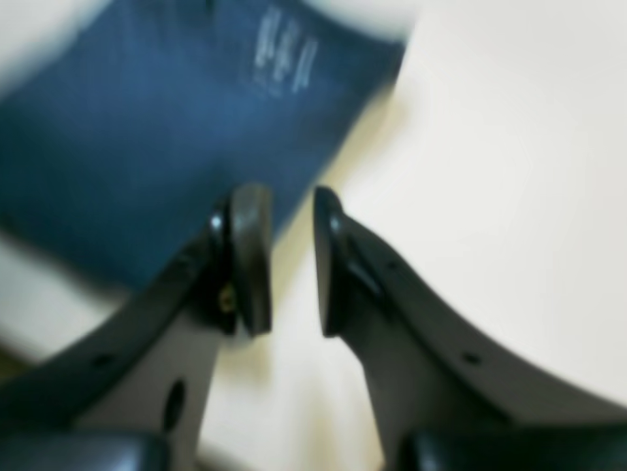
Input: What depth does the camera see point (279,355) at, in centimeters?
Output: 19.5 cm
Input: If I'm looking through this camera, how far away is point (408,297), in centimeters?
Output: 7.2 cm
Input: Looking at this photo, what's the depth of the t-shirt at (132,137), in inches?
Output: 7.9 in
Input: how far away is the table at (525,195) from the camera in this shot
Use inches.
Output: 8.3 in
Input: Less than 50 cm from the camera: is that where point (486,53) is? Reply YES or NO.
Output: YES
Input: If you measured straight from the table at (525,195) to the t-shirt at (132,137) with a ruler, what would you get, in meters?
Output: 0.229 m
